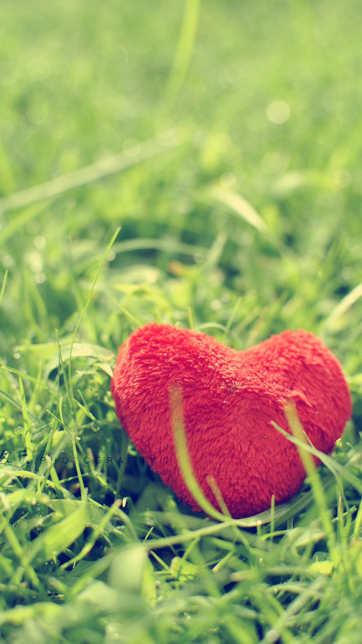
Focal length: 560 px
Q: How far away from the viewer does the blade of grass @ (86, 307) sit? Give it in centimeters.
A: 20.6 cm
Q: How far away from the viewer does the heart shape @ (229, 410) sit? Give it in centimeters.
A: 18.2 cm
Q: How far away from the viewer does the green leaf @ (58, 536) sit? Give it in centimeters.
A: 16.8 cm
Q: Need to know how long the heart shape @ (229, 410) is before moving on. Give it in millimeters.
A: 76 mm
